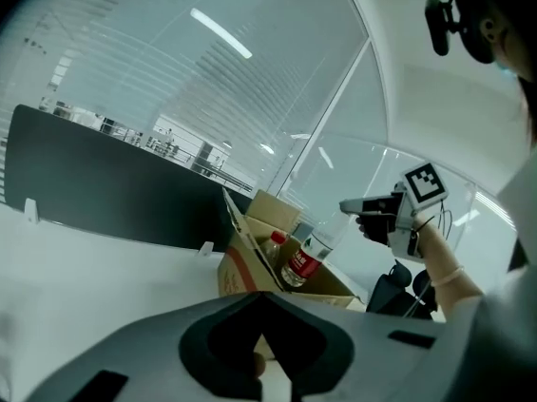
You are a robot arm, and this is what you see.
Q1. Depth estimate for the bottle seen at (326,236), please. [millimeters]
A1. 256 millimeters from the camera.

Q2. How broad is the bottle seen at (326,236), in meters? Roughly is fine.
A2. I'd put it at 0.05 meters.

